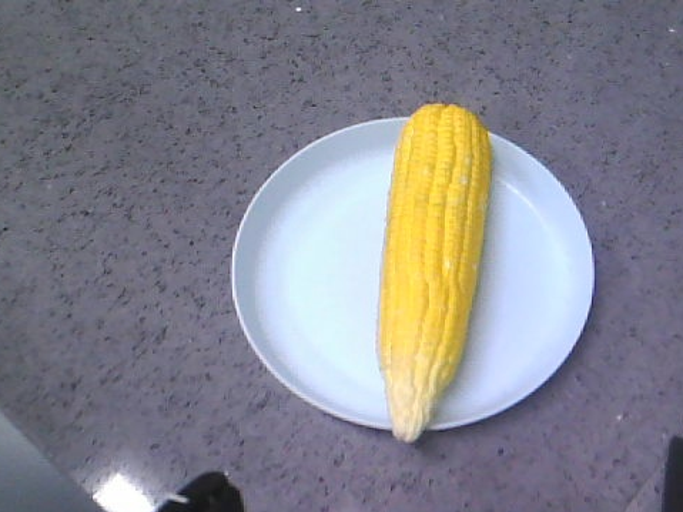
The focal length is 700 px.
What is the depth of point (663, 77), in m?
0.444
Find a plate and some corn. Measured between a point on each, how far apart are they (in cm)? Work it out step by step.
Plate: at (308, 248), depth ≈ 37.9 cm
Corn: at (441, 170), depth ≈ 34.7 cm
Difference in the image plane ≈ 8.0 cm
Depth difference = 37.9 − 34.7 = 3.2 cm
Total distance = √(difference in the image plane² + depth difference²) = √(8.0² + 3.2²) = 8.6 cm
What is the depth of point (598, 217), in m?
0.399
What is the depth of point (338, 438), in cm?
34.0
